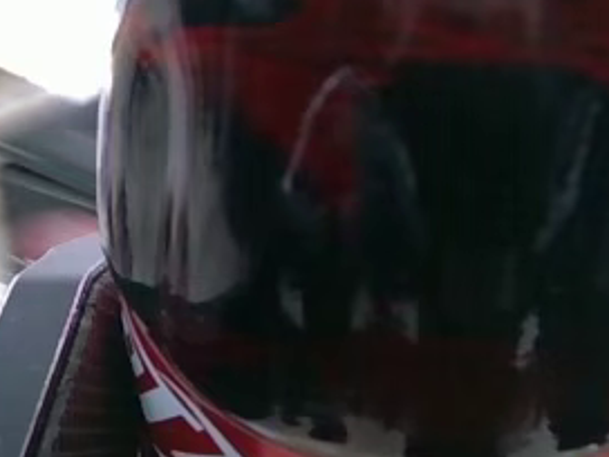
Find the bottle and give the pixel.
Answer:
(455, 180)

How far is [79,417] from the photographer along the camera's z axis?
0.214 feet

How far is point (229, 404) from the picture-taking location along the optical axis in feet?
0.200

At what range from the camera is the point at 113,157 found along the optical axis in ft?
0.212

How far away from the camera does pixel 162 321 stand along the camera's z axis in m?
0.063

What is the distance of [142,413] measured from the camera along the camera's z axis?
0.074 m

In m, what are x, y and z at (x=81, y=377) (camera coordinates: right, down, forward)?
(-0.017, 0.011, 0.067)

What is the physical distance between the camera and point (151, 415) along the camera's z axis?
0.071 m

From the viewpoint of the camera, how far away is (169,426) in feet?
0.222

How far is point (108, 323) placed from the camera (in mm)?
72

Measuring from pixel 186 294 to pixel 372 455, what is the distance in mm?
16

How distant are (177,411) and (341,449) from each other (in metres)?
0.014

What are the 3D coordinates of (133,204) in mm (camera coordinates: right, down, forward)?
(-12, -2, 63)
